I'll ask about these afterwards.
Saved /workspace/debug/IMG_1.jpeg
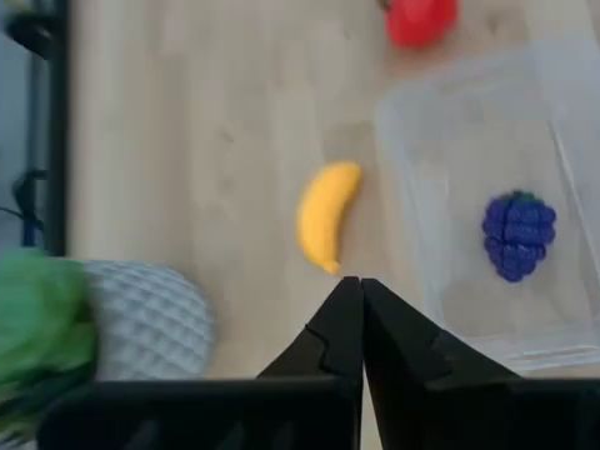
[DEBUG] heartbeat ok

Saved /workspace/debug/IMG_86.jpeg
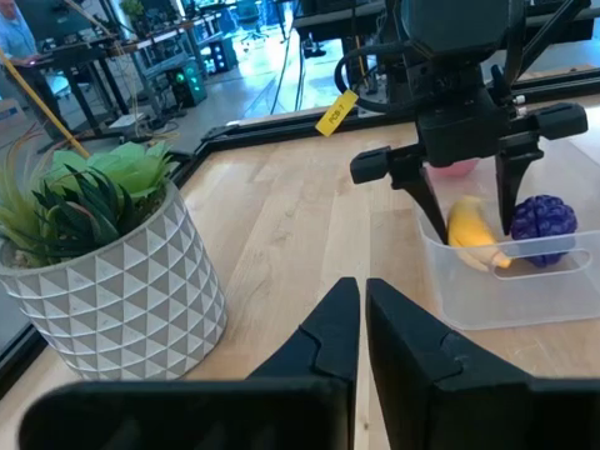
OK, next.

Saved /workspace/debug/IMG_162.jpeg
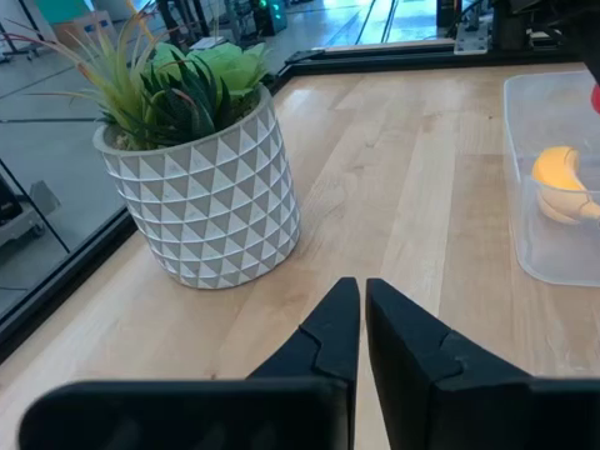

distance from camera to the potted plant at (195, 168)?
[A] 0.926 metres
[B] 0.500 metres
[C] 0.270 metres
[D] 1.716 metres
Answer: C
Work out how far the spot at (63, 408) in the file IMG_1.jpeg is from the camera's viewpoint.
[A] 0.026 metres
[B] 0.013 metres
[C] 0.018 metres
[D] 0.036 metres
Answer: D
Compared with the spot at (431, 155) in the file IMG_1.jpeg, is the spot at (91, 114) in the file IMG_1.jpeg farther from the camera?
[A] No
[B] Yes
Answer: B
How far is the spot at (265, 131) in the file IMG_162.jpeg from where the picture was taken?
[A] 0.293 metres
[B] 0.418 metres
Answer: A
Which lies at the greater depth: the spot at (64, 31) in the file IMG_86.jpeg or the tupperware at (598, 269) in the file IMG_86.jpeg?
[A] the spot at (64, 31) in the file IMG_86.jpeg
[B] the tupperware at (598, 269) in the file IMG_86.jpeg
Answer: A
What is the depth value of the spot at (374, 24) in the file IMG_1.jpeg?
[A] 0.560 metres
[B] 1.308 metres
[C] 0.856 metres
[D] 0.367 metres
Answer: D
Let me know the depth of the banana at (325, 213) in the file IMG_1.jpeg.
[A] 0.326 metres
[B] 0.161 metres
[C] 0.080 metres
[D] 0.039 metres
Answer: A
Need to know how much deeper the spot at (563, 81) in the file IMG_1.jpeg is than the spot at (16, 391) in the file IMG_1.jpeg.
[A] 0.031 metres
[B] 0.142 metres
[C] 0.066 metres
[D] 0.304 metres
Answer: C
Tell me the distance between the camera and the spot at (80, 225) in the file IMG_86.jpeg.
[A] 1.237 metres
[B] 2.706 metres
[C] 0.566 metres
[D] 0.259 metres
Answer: D
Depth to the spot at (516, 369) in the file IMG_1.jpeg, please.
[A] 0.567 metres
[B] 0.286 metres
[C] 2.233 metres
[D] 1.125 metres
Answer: B
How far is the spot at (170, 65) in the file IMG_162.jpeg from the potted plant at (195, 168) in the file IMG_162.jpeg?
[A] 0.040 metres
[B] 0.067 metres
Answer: B
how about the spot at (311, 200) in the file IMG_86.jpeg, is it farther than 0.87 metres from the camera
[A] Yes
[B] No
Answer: B
